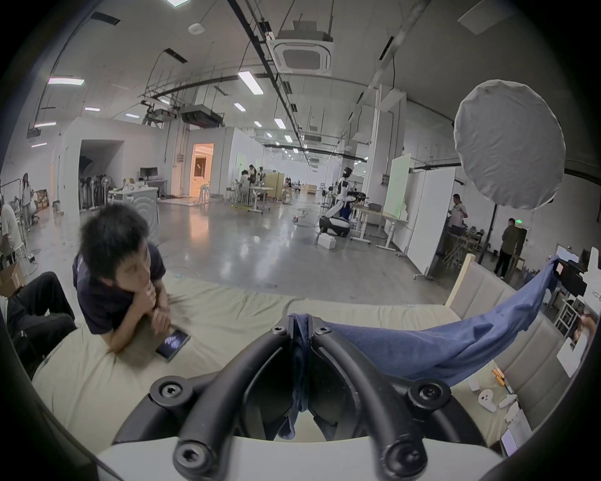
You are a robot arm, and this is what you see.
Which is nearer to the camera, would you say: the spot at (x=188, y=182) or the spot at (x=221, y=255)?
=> The spot at (x=221, y=255).
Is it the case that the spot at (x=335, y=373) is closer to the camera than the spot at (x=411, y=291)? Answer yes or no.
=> Yes.
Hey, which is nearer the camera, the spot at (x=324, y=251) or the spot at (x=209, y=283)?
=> The spot at (x=209, y=283).
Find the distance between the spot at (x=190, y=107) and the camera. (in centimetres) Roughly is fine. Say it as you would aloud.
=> Four hundred sixteen centimetres.
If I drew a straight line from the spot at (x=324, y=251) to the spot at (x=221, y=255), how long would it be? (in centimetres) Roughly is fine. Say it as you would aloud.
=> One hundred sixty-three centimetres.
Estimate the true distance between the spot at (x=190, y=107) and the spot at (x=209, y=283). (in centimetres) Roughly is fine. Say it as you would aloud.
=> Six hundred sixty-four centimetres.
